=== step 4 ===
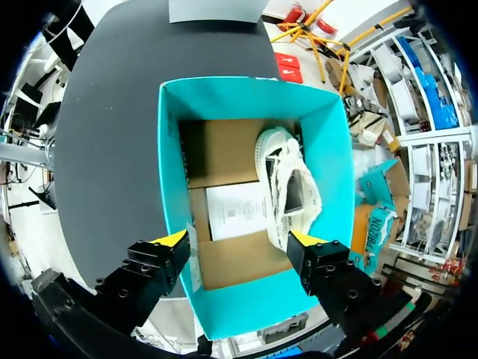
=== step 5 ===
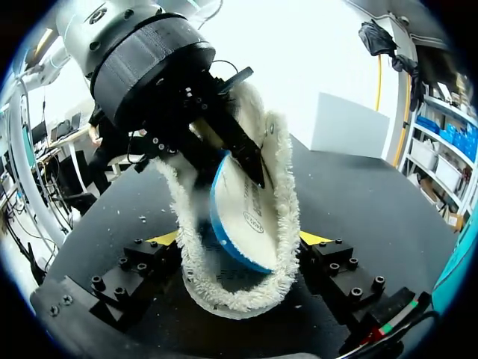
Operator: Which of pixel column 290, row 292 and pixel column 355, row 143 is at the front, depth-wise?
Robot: pixel column 290, row 292
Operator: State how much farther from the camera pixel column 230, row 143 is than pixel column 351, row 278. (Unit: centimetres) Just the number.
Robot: 8.2
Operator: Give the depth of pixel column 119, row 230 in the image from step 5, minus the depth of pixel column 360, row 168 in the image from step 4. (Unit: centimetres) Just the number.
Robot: -98.2
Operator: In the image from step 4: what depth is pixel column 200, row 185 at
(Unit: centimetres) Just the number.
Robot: 30.8
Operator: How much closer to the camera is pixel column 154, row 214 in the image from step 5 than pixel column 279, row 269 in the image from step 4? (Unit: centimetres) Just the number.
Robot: 20.1
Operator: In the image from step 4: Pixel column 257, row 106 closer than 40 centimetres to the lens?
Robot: Yes.
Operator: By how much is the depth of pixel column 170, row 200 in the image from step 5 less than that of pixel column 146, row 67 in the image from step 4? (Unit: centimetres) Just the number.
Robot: 9.7
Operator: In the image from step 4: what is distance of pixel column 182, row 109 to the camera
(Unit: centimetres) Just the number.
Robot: 22.9
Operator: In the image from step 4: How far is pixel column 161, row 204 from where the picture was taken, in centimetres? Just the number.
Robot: 28.8
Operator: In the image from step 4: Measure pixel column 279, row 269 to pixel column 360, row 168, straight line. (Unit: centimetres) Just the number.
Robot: 126.6
